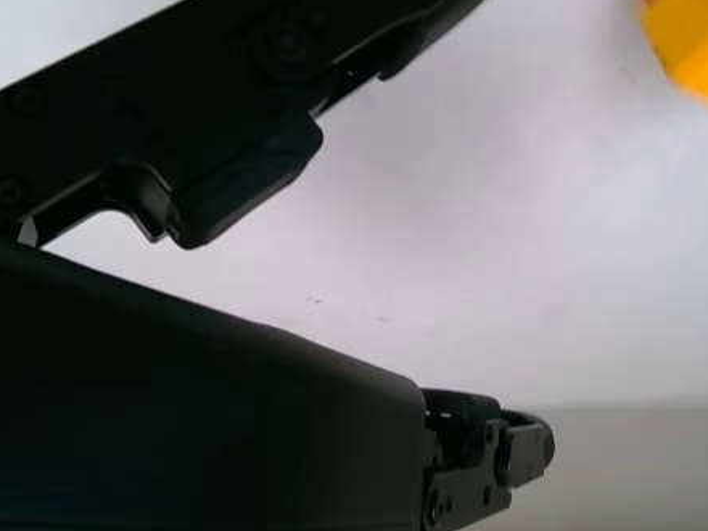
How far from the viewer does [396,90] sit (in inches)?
13.76

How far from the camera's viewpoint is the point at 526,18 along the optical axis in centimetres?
31.2

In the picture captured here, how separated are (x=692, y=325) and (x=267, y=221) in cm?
42.2

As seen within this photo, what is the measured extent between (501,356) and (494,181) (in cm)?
27.1

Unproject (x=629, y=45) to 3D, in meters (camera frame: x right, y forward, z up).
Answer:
(0.148, 0.326, 0.117)

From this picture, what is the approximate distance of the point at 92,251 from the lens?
0.469 meters

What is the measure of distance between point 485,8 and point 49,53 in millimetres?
224

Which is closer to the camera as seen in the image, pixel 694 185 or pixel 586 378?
pixel 694 185

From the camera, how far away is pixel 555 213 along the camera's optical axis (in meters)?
0.447

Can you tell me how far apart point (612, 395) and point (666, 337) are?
0.138 meters

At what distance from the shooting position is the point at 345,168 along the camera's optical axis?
404 millimetres

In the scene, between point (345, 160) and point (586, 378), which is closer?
point (345, 160)

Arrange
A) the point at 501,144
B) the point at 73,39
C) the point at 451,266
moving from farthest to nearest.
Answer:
the point at 451,266, the point at 501,144, the point at 73,39

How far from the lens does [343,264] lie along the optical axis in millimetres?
496

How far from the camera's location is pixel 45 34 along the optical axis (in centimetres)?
31.2

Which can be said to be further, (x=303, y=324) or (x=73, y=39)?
(x=303, y=324)

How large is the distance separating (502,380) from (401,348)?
13.9cm

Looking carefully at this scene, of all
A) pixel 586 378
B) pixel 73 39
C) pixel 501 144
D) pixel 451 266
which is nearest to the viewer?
pixel 73 39

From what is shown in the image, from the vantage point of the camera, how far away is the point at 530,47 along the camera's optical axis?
0.326 metres

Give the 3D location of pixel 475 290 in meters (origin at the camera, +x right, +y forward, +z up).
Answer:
(0.103, 0.534, -0.020)

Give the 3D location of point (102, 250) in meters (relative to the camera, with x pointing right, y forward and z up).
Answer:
(-0.184, 0.467, 0.012)

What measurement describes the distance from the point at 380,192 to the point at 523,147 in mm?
98

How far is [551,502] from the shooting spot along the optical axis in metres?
0.810
